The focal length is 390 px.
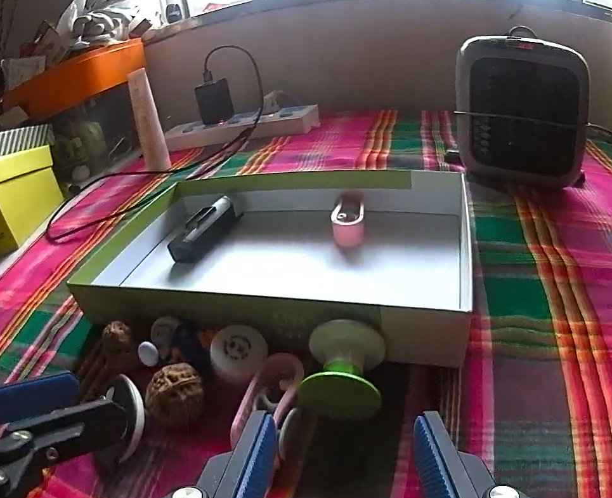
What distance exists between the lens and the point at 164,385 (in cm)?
15.7

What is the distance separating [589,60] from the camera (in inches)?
18.82

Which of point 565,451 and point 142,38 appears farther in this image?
point 142,38

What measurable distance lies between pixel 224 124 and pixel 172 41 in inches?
10.93

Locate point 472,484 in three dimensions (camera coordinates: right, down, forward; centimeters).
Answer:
(3.7, 5.2, 7.0)

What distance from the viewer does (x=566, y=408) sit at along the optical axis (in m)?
0.132

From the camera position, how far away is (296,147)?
465mm

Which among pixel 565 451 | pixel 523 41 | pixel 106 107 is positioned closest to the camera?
pixel 565 451

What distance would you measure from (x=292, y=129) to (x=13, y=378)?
43.8 centimetres

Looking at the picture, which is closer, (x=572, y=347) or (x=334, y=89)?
(x=572, y=347)

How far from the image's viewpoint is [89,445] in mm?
119

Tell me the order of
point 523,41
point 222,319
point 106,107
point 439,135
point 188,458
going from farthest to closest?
point 106,107 → point 439,135 → point 523,41 → point 222,319 → point 188,458

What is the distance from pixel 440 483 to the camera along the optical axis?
0.075 metres

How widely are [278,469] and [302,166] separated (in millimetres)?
321

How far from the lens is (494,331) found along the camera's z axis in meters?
0.178

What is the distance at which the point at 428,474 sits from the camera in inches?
3.39

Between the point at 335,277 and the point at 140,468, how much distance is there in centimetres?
15.3

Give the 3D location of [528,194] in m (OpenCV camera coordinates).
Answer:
(0.187, -0.054, 0.295)

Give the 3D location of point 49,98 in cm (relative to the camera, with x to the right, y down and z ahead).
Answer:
(-43.5, -27.7, 52.6)

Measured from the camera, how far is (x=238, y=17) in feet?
2.010

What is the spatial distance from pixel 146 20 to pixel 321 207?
1.930 feet

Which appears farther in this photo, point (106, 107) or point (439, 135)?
point (106, 107)

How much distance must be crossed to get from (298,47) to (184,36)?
22.4 centimetres
